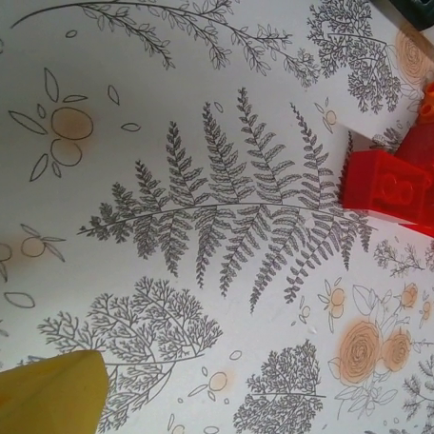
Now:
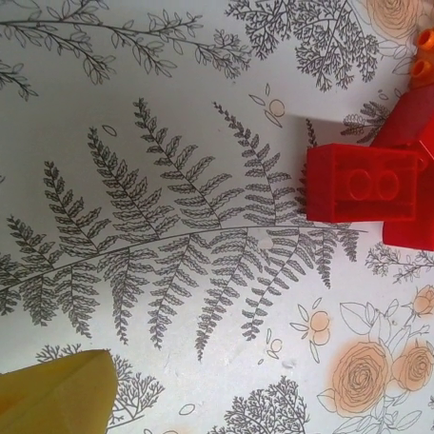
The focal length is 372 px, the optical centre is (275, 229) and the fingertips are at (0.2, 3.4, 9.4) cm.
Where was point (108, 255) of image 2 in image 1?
[201, 208]
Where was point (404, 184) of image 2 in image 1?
[415, 195]
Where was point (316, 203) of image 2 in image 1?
[353, 197]
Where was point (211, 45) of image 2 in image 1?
[295, 58]
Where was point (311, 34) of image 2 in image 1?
[360, 66]
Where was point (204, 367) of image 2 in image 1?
[253, 320]
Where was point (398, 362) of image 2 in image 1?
[386, 344]
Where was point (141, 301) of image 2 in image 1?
[218, 252]
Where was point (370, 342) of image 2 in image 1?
[369, 322]
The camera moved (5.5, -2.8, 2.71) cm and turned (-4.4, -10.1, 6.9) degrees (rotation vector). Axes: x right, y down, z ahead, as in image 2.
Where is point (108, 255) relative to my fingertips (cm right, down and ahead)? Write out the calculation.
Same point in image 1: (201, 208)
Lens distortion: small
Without the rotation = (201, 208) rotated by (4.4, 10.1, -6.9) degrees = (263, 185)
Parallax in x = 263 - 108 = 155 px
Pixels from centre = 263 - 275 = -12 px
Depth = (focal length · move right - pixels from centre · move ahead) / parallax = (372 · 5.5 - (-12) · 2.71) / 155 = (2046 - (-32.52)) / 155 = 2078.52 / 155 = 13.4 cm
Right of the camera = (x - centre x) · depth / focal length = (108 - 275) · 13.4 / 372 = -6.0 cm
Down from the camera = (y - centre y) · depth / focal length = (255 - 229) · 13.4 / 372 = 0.9 cm
From the fingertips = (right, down, depth) - fingertips = (-6.0, 0.9, 13.4) - (0.2, 3.4, 9.4) = (-6.2, -2.5, 4.0) cm
Between the fingers? no
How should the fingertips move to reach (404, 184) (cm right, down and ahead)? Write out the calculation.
Same point in image 1: (415, 195)
Lens distortion: small
Without the rotation = (415, 195) rotated by (4.4, 10.1, -6.9) degrees = (491, 139)
Parallax in x = 491 - 404 = 87 px
Pixels from centre = 491 - 275 = 216 px
Depth = (focal length · move right - pixels from centre · move ahead) / parallax = (372 · 5.5 - 216 · 2.71) / 87 = (2046 - 585.36) / 87 = 1460.64 / 87 = 16.8 cm
Right of the camera = (x - centre x) · depth / focal length = (404 - 275) · 16.8 / 372 = 5.8 cm
Down from the camera = (y - centre y) · depth / focal length = (184 - 229) · 16.8 / 372 = -2.0 cm
From the fingertips = (right, down, depth) - fingertips = (5.8, -2.0, 16.8) - (0.2, 3.4, 9.4) = (5.6, -5.4, 7.4) cm
Between the fingers? no
